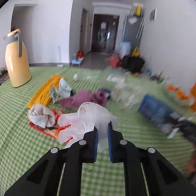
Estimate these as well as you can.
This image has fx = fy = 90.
### From the camera, how far is the yellow packet at (x=46, y=92) in millimeters? A rough figure will do.
307 millimetres

### Please estimate how far the grey-white sock at (x=41, y=116) lies from the red wrapper at (x=46, y=128). Measure in millimeters. A rough figure will do.
36 millimetres

### Distance between the yellow packet at (x=46, y=92) and point (x=150, y=124) please
Measure in millimeters. A rough figure will do.
377 millimetres

### Work out which of point (x=93, y=58) and the grey-white sock at (x=41, y=116) is closer to the camera.
the grey-white sock at (x=41, y=116)

### what is distance of the red wrapper at (x=46, y=128) to the camera
Measure in millimeters. A rough figure will do.
203 millimetres

### What's the straight distance from point (x=93, y=58) over to point (x=32, y=150) in millimeters? A rough figure will do.
3707 millimetres

### Point (x=102, y=67): more than 5000 millimetres from the lens or not? Answer yes or no.
no

